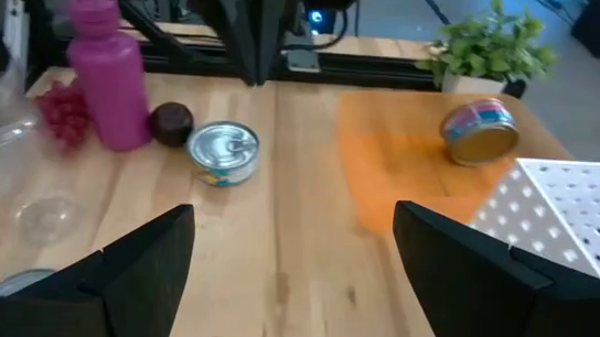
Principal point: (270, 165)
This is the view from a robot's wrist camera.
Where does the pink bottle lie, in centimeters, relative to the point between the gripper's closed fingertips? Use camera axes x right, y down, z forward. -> (-18.0, -12.5, 26.2)
